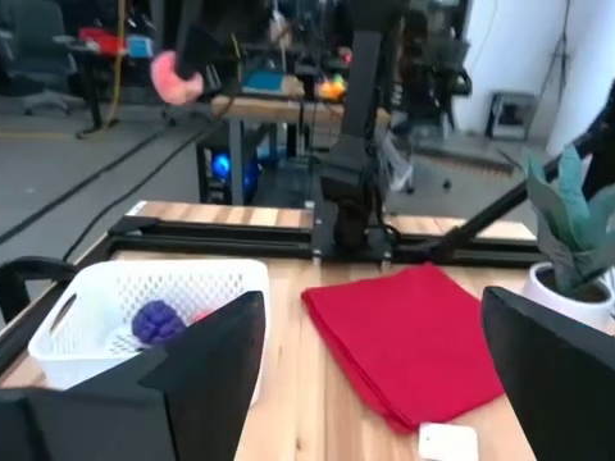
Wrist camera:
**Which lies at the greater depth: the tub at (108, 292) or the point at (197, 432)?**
My answer is the tub at (108, 292).

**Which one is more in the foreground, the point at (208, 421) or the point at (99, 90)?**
Pretty sure it's the point at (208, 421).

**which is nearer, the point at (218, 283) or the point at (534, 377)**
The closer one is the point at (534, 377).

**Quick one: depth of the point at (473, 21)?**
The camera is 427.4 cm from the point at (473, 21).

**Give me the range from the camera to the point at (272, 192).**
Roughly 253.8 cm from the viewpoint.

